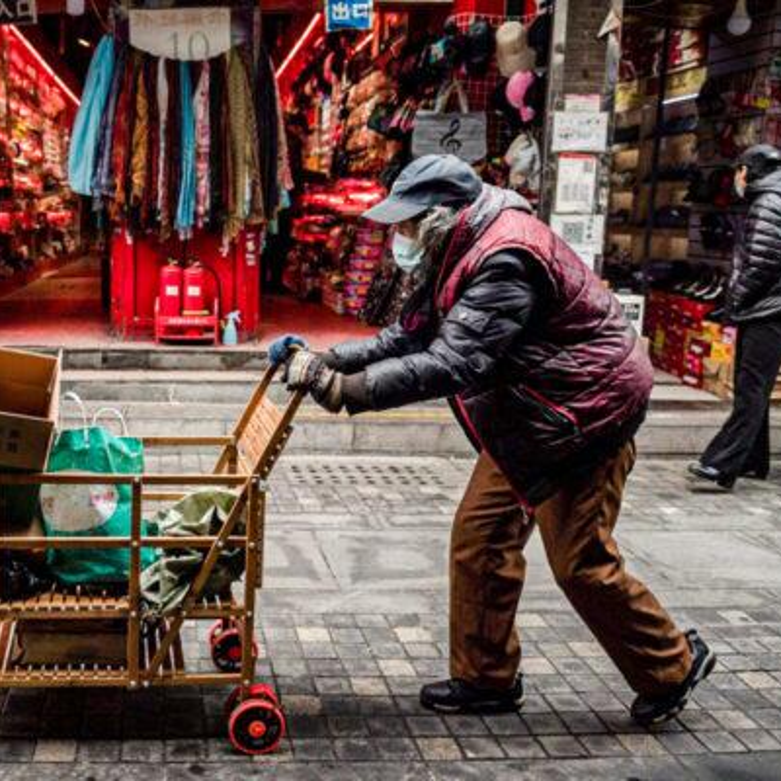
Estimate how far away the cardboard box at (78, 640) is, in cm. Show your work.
Endpoints: (17, 642), (126, 642)
True size ≈ 38.1 cm
Apparent size = 126 - 17 = 109 px
Focal length ≈ 990 px
Distance = focal length * true size / apparent size = 990 * 38.1 / 109 = 346.0 cm
